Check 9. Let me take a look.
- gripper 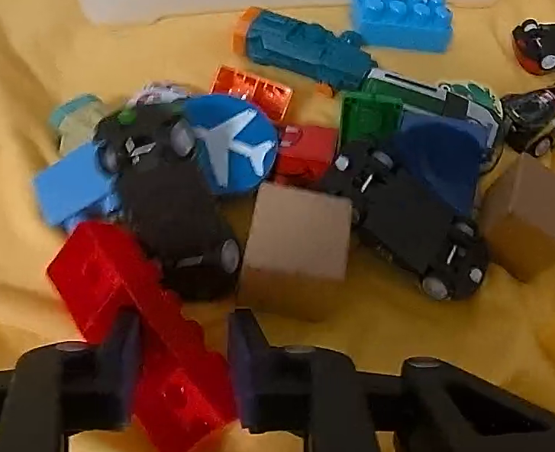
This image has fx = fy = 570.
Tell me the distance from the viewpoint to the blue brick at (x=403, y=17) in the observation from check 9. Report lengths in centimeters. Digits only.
25.2

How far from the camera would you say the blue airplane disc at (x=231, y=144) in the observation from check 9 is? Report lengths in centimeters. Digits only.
18.6

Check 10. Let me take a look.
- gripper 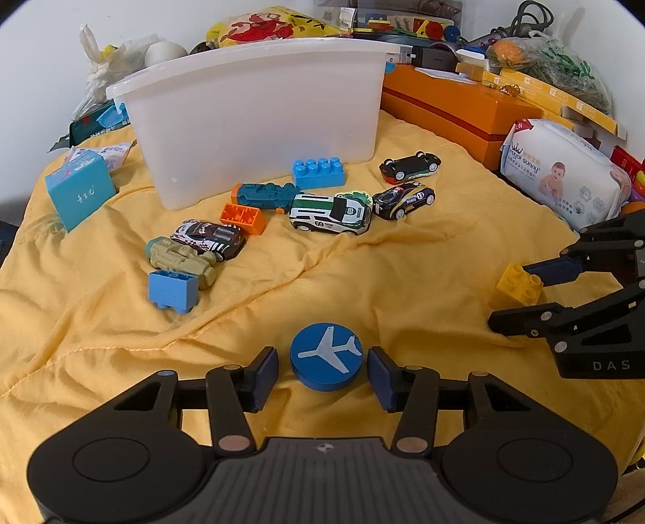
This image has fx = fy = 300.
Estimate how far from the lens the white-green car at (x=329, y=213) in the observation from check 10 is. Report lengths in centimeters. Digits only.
21.1

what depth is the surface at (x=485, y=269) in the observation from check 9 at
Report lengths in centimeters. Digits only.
18.3

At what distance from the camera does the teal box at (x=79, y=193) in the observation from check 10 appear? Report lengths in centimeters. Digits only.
24.1

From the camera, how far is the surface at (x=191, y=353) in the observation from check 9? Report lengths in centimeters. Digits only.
14.2

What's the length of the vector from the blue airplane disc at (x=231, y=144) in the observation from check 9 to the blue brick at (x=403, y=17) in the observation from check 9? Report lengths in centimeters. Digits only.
12.2

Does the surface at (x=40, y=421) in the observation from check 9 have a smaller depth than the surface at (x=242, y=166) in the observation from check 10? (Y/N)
Y.

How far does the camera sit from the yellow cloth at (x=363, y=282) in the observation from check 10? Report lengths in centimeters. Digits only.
18.5

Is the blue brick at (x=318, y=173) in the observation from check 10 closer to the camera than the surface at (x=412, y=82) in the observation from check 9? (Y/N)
N.

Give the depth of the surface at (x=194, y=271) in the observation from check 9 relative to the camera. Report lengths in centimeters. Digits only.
16.6

